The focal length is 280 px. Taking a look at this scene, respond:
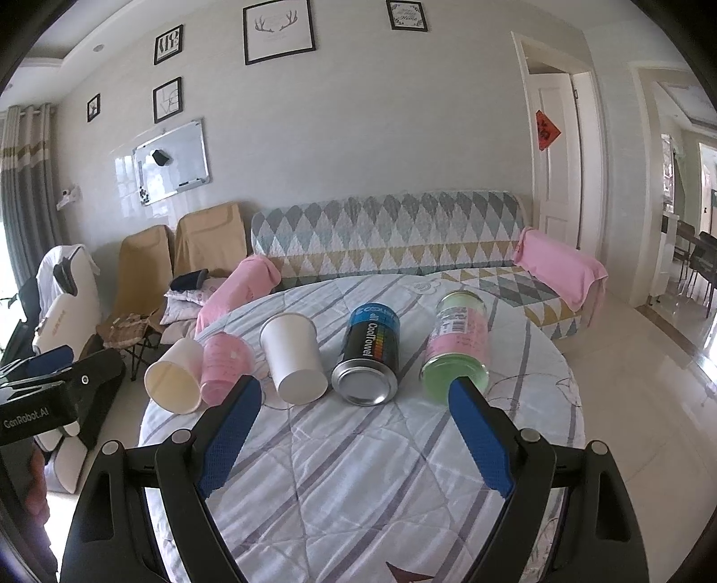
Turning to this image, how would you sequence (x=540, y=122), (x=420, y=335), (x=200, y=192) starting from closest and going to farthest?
1. (x=420, y=335)
2. (x=200, y=192)
3. (x=540, y=122)

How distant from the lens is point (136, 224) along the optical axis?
55.56 inches

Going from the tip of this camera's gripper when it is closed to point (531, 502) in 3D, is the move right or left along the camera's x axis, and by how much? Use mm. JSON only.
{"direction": "right", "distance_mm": 41}

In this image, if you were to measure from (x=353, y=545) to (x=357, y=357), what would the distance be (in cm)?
15.9

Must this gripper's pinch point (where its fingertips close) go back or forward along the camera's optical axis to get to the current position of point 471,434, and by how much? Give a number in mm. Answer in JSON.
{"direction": "back", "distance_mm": 45}

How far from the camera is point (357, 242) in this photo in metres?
1.360

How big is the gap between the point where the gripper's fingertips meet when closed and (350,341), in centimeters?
14.1

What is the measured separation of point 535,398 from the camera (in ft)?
0.734

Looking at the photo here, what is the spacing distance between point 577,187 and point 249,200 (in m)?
2.646

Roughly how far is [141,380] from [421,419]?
1862 millimetres

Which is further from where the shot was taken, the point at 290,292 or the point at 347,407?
the point at 290,292

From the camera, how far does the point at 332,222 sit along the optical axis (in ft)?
4.427

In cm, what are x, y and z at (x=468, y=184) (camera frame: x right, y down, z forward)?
(68.2, -72.6, 142.1)

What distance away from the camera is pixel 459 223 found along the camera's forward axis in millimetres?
1345

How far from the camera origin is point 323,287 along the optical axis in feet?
1.741

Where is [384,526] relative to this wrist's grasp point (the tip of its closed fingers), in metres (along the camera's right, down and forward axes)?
(0.021, 0.117, 0.018)

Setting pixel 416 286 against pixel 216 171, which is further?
pixel 216 171

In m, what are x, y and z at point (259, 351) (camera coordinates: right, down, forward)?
(-0.129, 0.061, 0.362)

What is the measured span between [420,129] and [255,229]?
105.8 centimetres

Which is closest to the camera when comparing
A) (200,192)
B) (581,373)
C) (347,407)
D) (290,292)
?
(347,407)

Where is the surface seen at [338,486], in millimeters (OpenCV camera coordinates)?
(-12, 140, 183)

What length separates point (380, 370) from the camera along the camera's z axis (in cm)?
23.8

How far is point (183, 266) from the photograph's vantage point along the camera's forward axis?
143.0cm

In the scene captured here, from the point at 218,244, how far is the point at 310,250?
0.560 meters

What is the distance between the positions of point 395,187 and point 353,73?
728 millimetres

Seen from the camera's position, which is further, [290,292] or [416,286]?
[290,292]

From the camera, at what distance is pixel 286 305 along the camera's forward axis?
0.478 m
